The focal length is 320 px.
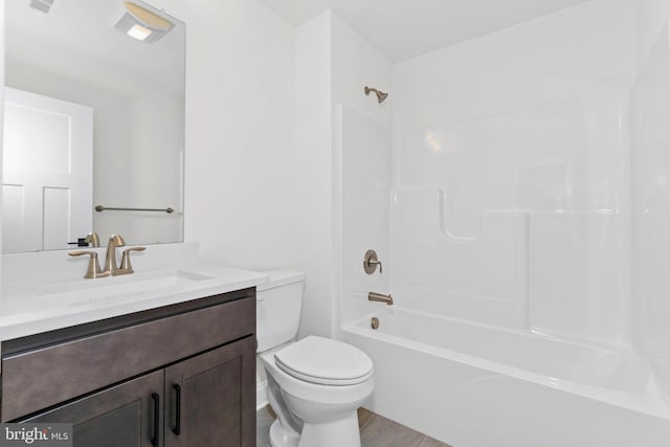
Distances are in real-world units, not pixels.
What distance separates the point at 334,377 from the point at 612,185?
184 centimetres

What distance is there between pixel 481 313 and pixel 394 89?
6.04 ft

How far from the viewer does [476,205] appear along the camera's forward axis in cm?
221

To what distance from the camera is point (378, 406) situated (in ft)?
6.05

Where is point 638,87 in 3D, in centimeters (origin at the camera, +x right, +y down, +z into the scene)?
(154, -69, 163)

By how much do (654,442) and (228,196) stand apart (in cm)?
205

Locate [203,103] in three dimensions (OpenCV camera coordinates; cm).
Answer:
(-67, -62, 164)

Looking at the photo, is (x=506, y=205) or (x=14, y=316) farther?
(x=506, y=205)

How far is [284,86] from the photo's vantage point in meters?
2.07

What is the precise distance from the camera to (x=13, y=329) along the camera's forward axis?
2.31 feet

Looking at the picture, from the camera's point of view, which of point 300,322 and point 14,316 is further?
point 300,322

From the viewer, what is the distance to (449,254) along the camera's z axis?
2.31 meters

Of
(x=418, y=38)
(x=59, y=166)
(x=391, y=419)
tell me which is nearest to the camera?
(x=59, y=166)

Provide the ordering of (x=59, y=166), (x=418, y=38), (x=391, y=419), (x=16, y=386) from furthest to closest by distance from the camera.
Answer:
(x=418, y=38) → (x=391, y=419) → (x=59, y=166) → (x=16, y=386)

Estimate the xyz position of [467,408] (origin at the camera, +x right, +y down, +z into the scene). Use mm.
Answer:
(641, 897, 1553)

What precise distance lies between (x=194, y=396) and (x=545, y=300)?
6.44 feet

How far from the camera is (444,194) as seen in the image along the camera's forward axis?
2.35 m

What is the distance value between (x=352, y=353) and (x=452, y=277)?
1.11 m

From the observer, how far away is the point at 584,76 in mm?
1897

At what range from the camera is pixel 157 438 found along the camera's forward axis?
948 millimetres

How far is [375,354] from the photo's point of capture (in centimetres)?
184

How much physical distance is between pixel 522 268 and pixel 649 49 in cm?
124

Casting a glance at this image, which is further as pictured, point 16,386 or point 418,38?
point 418,38
